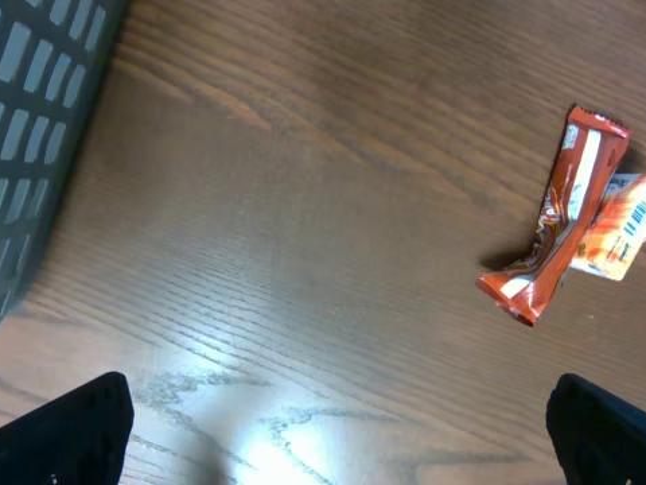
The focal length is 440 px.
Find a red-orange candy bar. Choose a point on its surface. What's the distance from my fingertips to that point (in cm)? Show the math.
Where the fingertips would meet: at (333, 398), depth ≈ 9.5 cm
Red-orange candy bar: at (521, 287), depth ≈ 31.2 cm
Ahead = object depth − fingertip depth = 31.2 − 9.5 = 21.7 cm
Right of the fingertips ≈ 13.2 cm
Down from the fingertips ≈ -0.2 cm
Straight-line distance = √(ahead² + right² + down²) = √(21.7² + 13.2² + (-0.2)²) = 25.4 cm
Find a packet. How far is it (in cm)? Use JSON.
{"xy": [641, 196], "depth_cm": 29.6}
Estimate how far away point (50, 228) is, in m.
0.315
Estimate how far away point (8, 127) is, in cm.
20.9
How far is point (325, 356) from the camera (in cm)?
34.2
